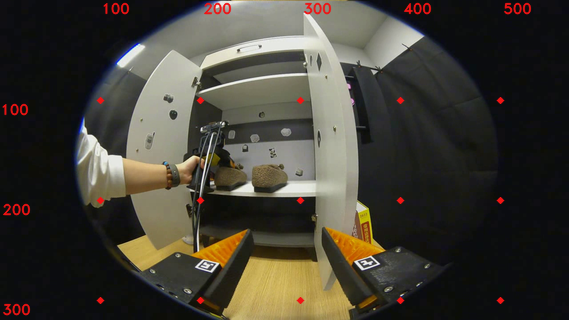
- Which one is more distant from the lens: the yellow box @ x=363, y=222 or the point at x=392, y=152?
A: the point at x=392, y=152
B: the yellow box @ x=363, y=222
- A
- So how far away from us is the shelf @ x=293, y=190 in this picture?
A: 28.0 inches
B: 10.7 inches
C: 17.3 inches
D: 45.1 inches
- C
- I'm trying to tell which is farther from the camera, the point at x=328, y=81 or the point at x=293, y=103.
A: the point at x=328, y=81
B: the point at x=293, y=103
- B
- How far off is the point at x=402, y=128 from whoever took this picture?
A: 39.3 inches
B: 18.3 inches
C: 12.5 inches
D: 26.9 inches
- D
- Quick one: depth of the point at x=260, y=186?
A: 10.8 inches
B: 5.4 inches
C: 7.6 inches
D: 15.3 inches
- D
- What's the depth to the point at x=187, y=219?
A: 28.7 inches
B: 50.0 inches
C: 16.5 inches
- C
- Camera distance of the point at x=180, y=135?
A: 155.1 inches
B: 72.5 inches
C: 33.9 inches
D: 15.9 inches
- D
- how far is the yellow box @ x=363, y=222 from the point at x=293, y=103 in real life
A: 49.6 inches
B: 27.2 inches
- B
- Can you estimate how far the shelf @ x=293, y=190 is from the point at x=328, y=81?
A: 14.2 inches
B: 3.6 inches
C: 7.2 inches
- A
